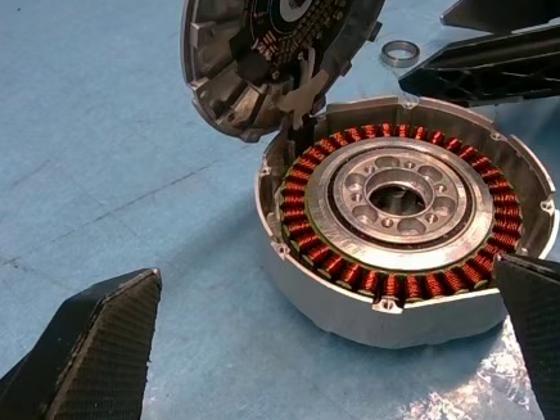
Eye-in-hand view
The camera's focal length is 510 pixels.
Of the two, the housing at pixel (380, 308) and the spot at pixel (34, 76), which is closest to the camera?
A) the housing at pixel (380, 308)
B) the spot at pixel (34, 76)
A
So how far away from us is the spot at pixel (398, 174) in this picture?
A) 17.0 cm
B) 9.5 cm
A
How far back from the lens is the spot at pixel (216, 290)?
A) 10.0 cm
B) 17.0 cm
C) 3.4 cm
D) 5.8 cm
B
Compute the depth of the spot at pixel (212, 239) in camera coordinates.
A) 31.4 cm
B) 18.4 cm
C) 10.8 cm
B
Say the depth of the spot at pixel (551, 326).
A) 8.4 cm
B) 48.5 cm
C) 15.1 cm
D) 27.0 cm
A
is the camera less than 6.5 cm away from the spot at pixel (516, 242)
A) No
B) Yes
A
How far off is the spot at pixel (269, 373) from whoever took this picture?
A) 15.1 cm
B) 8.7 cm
A
